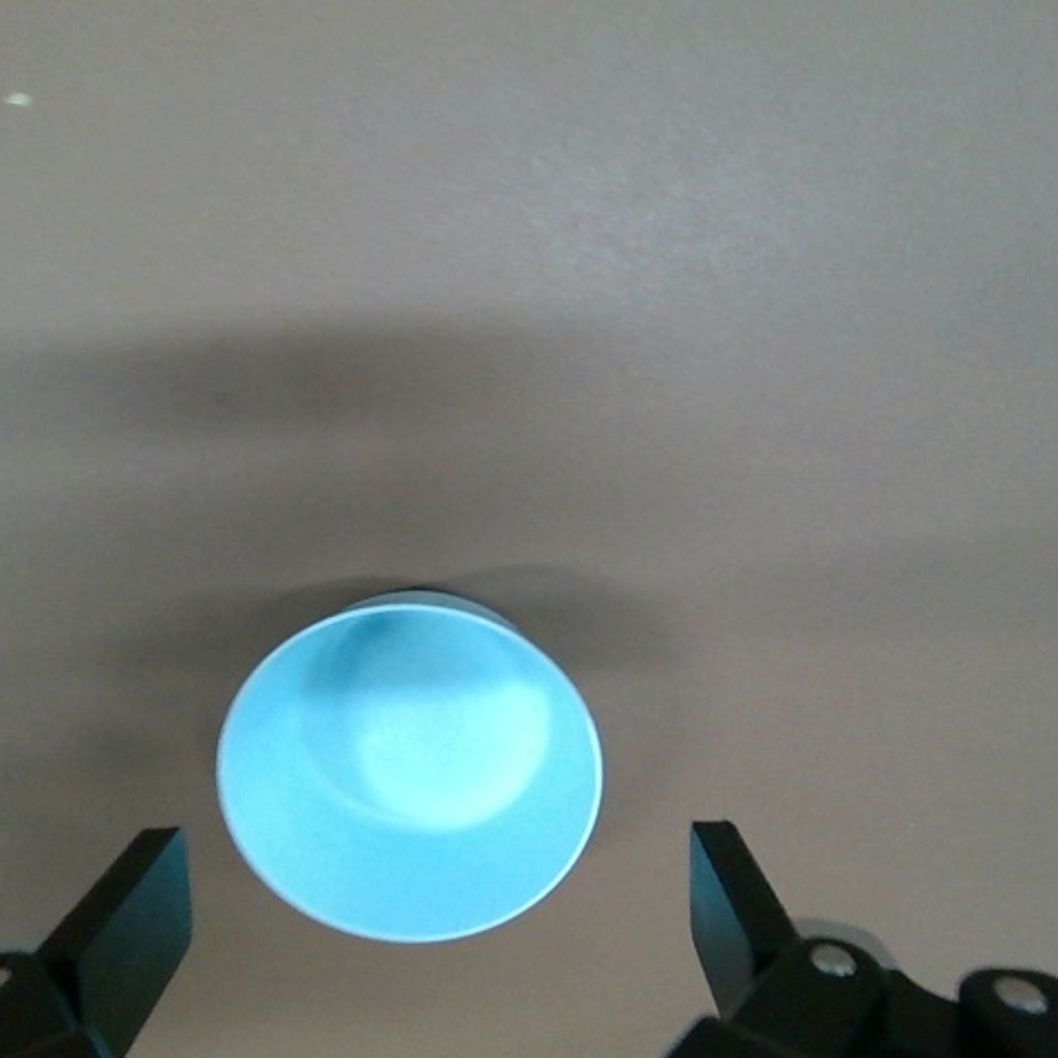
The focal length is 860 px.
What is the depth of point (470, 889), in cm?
29.5
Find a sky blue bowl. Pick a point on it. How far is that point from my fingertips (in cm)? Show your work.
Where the fingertips would meet: pixel (440, 842), depth: about 16.4 cm
Sky blue bowl: pixel (411, 770), depth: about 31.0 cm
Forward = object depth - fingertip depth = 31.0 - 16.4 = 14.6 cm
Right of the fingertips: about -2.1 cm
Down from the fingertips: about 2.7 cm
Distance = sqrt(forward^2 + right^2 + down^2) = sqrt(14.6^2 + (-2.1)^2 + 2.7^2) = 15.0 cm
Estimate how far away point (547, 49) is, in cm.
24.7
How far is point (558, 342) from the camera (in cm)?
27.0
